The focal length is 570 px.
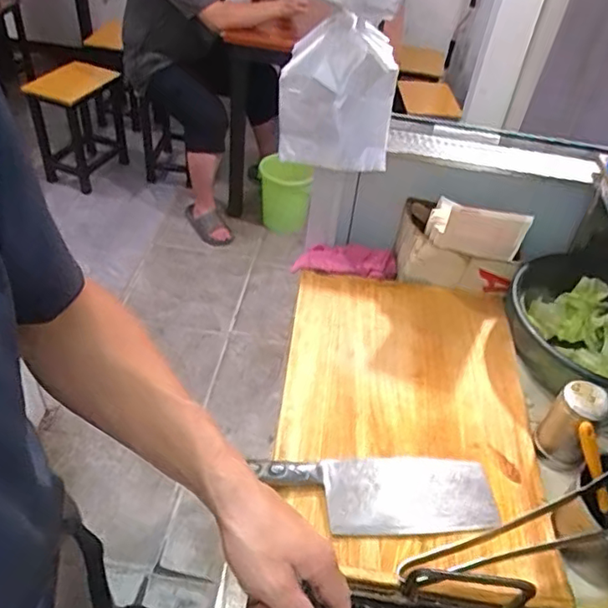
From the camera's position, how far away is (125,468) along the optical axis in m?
1.346

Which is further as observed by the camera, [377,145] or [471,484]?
[377,145]

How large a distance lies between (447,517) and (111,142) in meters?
2.036

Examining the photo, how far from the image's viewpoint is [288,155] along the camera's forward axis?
79.9cm

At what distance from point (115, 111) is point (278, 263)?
0.939 metres

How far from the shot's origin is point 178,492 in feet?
4.326

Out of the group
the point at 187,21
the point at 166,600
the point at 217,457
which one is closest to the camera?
the point at 217,457

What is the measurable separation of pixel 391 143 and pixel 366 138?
0.280ft

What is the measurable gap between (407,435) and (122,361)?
39.1 cm

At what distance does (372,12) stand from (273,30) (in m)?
1.221

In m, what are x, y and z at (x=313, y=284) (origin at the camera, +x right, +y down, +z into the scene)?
(0.014, -0.029, 0.858)

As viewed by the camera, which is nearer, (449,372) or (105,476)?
(449,372)

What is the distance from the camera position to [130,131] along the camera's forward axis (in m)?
2.285

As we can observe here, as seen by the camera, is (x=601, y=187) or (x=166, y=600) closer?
(x=601, y=187)

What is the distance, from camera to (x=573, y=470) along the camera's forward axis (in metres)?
0.688

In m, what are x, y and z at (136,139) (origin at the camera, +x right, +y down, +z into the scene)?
(-0.678, -0.668, 2.321)

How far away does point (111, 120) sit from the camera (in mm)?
2219

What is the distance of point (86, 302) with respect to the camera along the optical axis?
1.422ft

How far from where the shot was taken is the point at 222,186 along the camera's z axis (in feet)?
6.773

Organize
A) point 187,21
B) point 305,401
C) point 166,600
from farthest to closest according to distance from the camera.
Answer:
point 187,21
point 166,600
point 305,401

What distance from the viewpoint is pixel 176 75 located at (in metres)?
1.818

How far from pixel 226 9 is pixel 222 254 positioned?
769 millimetres

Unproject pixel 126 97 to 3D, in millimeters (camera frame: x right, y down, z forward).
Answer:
(-704, -821, 2272)
